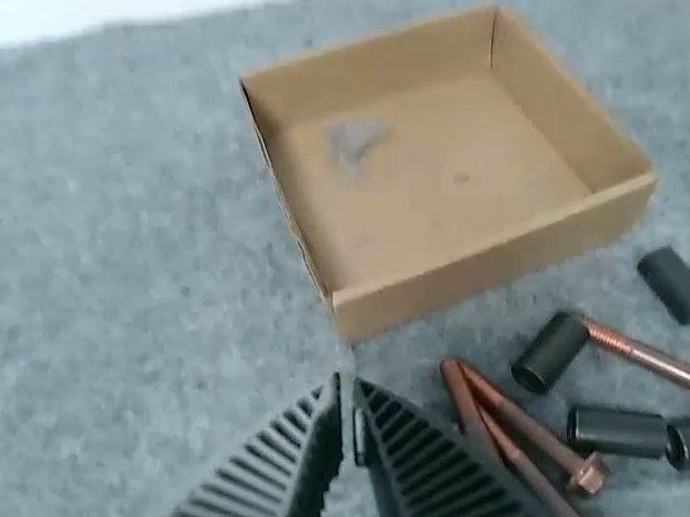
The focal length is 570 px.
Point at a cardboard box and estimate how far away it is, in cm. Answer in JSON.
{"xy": [499, 174], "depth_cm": 28.1}
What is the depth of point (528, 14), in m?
0.326
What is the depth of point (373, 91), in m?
0.304
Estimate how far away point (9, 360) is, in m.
0.252
